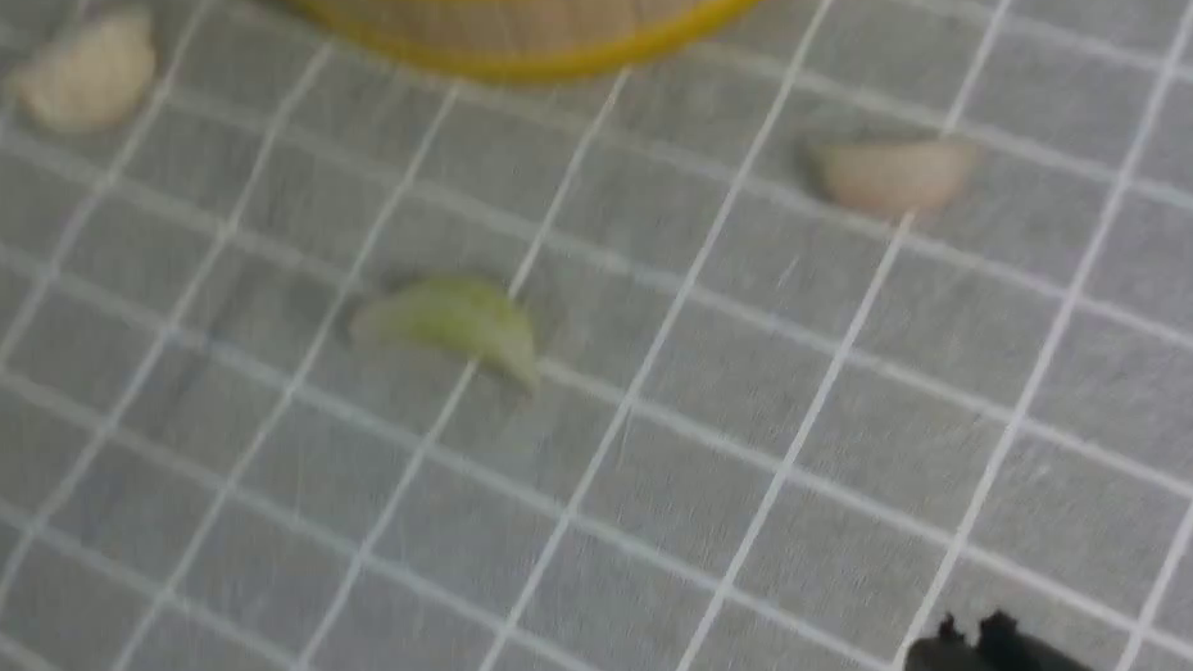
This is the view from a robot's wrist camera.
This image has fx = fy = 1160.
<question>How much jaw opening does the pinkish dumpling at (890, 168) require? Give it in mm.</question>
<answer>roughly 23 mm</answer>
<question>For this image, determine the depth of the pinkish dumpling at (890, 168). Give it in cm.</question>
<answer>Depth: 33.3 cm.</answer>
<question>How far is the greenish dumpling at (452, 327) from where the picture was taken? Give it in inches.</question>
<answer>The depth is 13.3 in.</answer>
